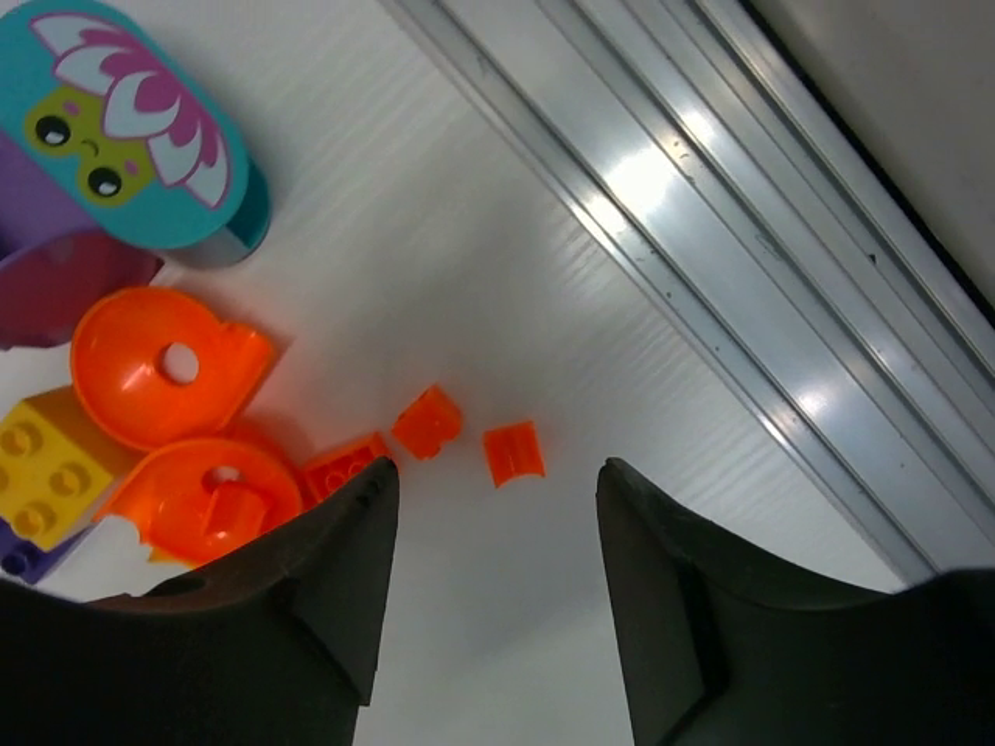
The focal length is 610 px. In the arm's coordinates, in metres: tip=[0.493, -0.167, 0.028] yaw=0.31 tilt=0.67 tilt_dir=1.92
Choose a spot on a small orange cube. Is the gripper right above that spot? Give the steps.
Small orange cube: at (513, 449)
Where the gripper would land: (501, 433)
Error right in the image ≈ 0.004 m
Error up in the image ≈ -0.006 m
Image right, in the arm's axes = (cos(yaw), sin(yaw)) = (cos(0.31), sin(0.31)) = (0.952, 0.305)
Image up, in the arm's axes = (-sin(yaw), cos(yaw)) = (-0.305, 0.952)
Move = error right × image right + error up × image up = 0.004 × (0.952, 0.305) + (-0.006) × (-0.305, 0.952) = (0.006, -0.004) m
New position = tip + move = (0.493, -0.167) + (0.006, -0.004) = (0.499, -0.171) m
Length of the move = √(0.006² + (-0.004)²) = 0.007 m
Lined up (within 0.02 m)? 0.007 < 0.02, so yes
